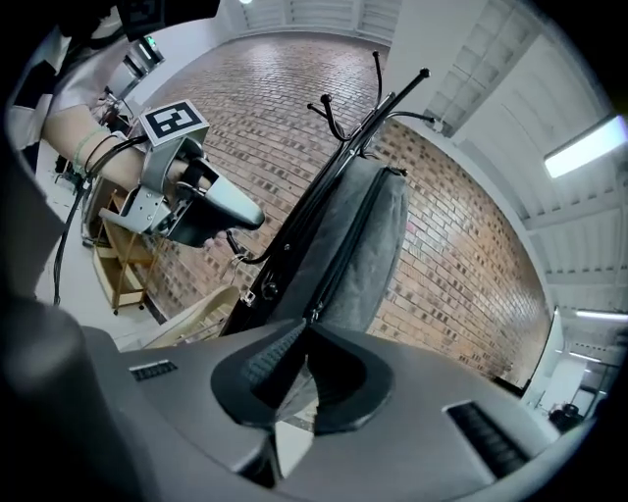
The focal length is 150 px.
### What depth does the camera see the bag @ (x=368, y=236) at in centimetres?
Around 13.3 cm

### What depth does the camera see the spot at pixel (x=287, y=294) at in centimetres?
Around 14.6 cm

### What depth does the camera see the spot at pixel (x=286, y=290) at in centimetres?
Around 15.2 cm

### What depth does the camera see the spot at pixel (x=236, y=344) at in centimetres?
Around 6.3 cm

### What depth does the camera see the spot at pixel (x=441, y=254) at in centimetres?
Around 78.7 cm

